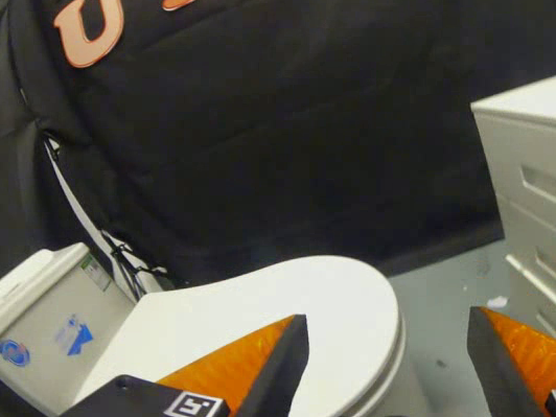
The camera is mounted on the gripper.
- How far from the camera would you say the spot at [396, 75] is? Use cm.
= 86.5
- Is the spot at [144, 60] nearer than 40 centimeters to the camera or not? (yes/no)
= No
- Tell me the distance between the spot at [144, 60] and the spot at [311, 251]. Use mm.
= 960
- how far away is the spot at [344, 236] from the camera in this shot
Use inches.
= 46.6
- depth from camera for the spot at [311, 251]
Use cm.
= 124.0
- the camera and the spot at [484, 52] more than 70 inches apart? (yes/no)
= No
